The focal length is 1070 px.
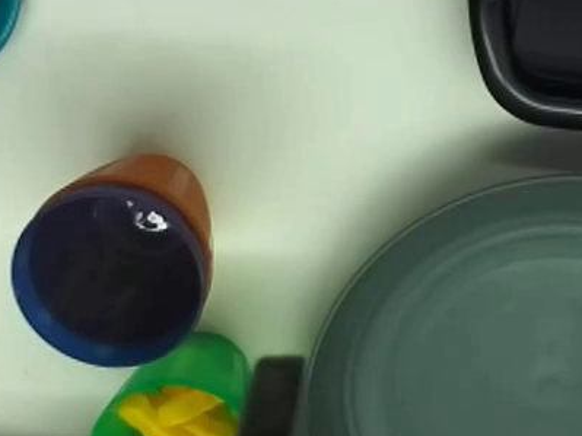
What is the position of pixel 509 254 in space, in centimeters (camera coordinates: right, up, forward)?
(10.7, -1.8, 51.2)

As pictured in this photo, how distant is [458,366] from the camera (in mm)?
538

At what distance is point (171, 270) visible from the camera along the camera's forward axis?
44.4 centimetres

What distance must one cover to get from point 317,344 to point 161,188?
0.118 meters

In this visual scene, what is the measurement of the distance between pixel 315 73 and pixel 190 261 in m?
0.113

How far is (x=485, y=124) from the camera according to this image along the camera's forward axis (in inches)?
19.57

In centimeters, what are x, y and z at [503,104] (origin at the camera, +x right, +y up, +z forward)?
(9.5, 5.0, 47.0)

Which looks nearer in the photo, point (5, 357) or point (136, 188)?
point (136, 188)

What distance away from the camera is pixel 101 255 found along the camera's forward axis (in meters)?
0.443

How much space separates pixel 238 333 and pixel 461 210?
0.436ft

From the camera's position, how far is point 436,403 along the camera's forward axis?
21.52 inches

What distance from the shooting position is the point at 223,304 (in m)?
0.540

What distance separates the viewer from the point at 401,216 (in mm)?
516

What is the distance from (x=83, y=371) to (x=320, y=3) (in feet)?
0.740

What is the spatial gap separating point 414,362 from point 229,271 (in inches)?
4.11

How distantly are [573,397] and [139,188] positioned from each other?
0.833 ft

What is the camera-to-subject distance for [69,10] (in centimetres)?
49.5

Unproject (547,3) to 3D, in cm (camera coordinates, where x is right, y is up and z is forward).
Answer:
(11.5, 9.6, 47.3)

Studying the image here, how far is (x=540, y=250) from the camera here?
0.509 meters
